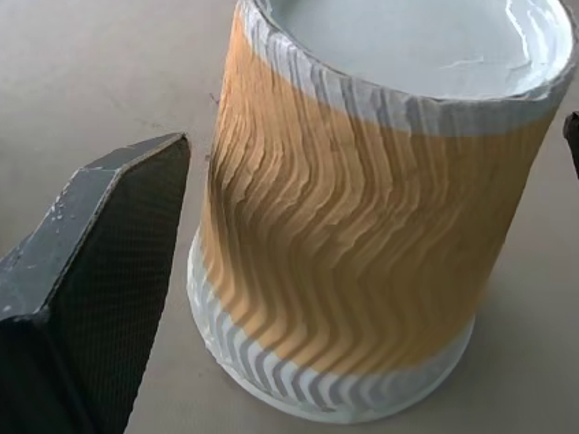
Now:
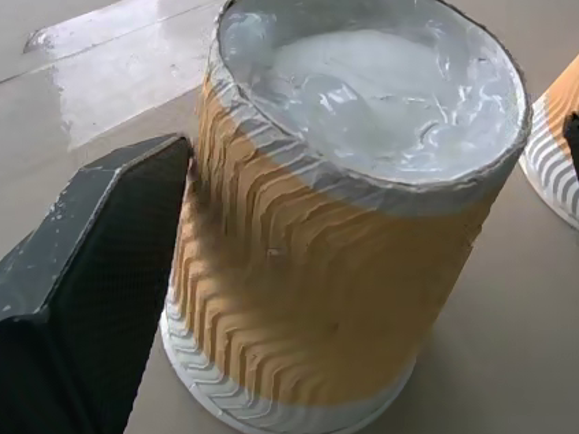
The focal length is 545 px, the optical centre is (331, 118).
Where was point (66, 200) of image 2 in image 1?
on the gripper
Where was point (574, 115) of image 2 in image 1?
on the gripper
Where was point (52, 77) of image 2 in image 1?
out of view
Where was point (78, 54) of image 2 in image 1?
out of view
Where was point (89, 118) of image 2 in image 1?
out of view
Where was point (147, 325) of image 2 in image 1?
on the gripper
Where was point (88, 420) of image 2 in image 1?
on the gripper
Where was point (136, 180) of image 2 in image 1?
on the gripper
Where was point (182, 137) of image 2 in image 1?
on the gripper
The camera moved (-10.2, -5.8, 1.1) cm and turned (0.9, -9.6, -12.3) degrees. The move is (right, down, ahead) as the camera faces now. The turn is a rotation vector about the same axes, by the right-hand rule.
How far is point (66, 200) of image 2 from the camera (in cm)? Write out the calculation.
Match in image 1: it moves with the camera, so can't triangulate
Depth: about 6.9 cm
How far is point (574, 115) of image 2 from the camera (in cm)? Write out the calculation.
Match in image 1: it moves with the camera, so can't triangulate
Depth: about 10.4 cm
